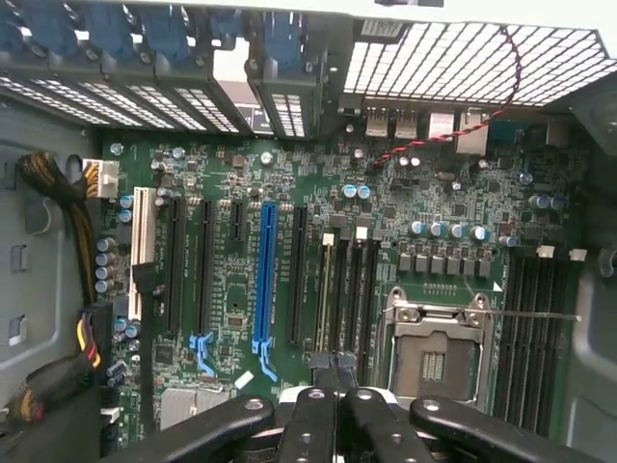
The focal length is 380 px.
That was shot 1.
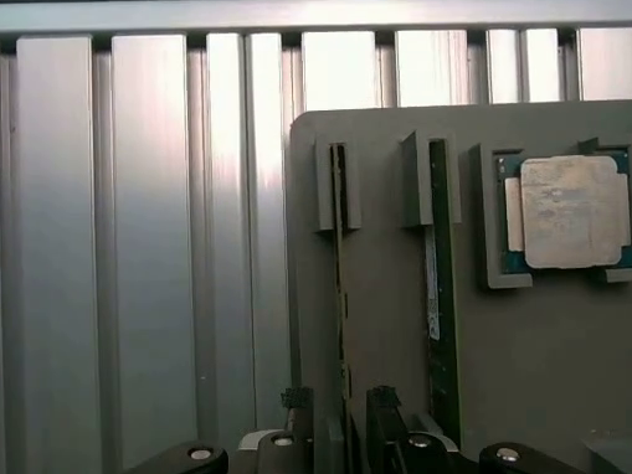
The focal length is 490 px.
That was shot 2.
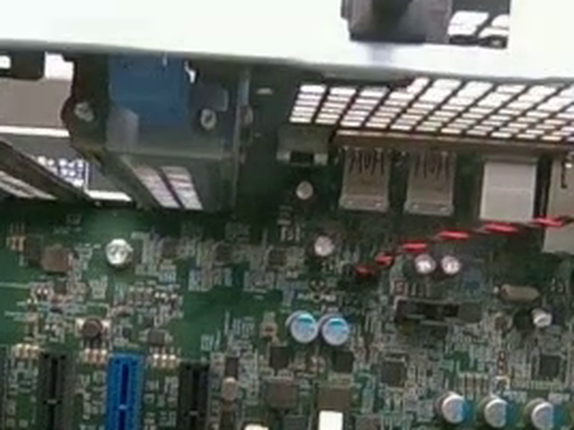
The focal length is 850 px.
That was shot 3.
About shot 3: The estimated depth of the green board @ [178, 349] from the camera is 246 millimetres.
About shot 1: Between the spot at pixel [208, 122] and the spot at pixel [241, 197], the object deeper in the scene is the spot at pixel [241, 197].
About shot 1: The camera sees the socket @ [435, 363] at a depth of 253 millimetres.
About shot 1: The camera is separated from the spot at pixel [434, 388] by 253 millimetres.
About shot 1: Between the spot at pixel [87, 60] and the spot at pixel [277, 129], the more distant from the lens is the spot at pixel [277, 129].
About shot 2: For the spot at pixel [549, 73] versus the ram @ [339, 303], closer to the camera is the ram @ [339, 303].
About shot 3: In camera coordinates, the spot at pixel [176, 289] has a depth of 247 millimetres.
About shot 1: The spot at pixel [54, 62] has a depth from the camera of 141 millimetres.
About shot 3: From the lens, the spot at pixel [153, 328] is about 246 millimetres away.
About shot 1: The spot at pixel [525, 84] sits 180 millimetres from the camera.
